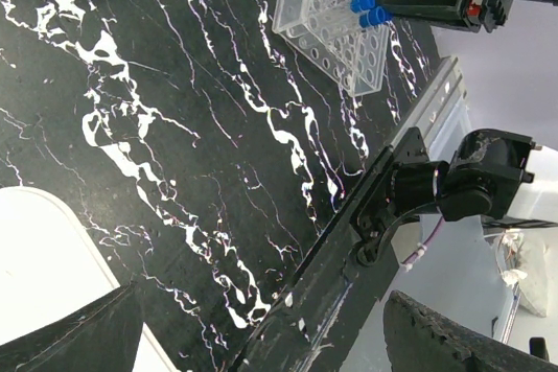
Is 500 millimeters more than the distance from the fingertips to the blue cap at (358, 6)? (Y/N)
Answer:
Y
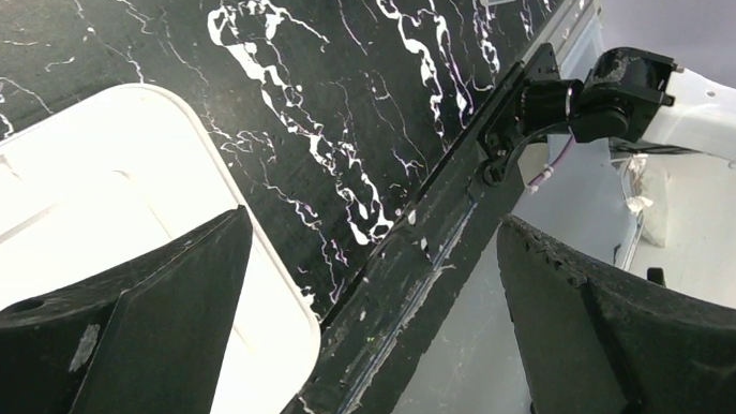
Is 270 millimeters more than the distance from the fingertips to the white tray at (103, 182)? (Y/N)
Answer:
Y
